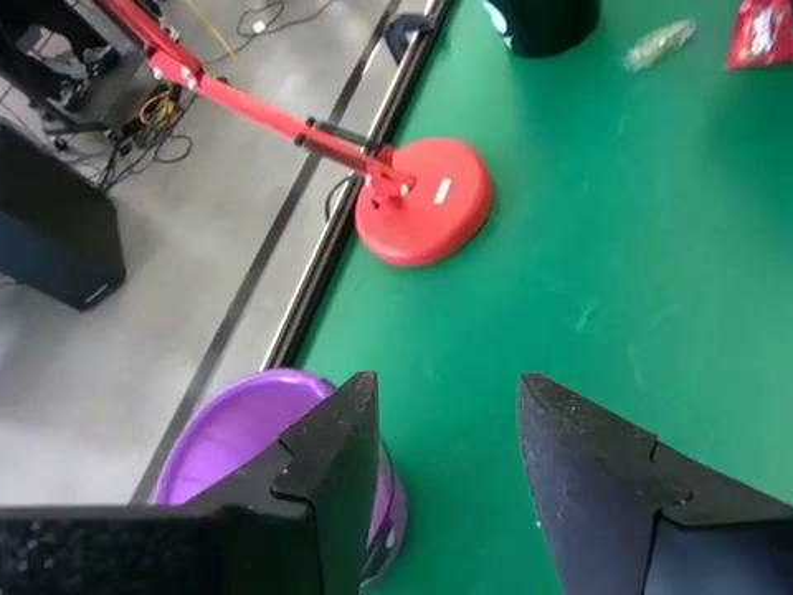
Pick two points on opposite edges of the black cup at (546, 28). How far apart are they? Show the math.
True size ≈ 10.4 cm
Endpoints: (496, 28), (593, 28)
Apparent size = 593 - 496 = 97 px
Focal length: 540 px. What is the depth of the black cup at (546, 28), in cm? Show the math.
Distance = focal length × true size / apparent size = 540 × 10.4 / 97 = 57.9 cm
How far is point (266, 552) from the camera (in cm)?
4.2
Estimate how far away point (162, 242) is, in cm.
230.4
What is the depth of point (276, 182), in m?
2.122
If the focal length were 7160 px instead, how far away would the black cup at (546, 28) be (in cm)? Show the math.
Distance = focal length × true size / apparent size = 7160 × 10.4 / 97 = 767.7 cm
